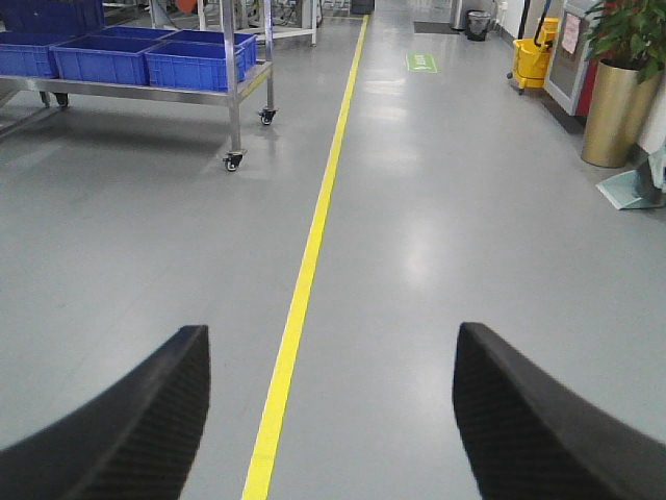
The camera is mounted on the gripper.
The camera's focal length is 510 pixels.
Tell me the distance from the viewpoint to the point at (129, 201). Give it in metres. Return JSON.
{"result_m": 2.29}
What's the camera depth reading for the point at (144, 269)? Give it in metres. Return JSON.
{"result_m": 1.84}
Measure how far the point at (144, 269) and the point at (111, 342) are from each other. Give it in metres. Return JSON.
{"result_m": 0.39}
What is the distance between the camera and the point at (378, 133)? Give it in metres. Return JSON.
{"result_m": 3.53}
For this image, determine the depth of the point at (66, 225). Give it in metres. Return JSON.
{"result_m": 2.08}
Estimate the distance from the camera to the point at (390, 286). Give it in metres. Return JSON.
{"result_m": 1.82}
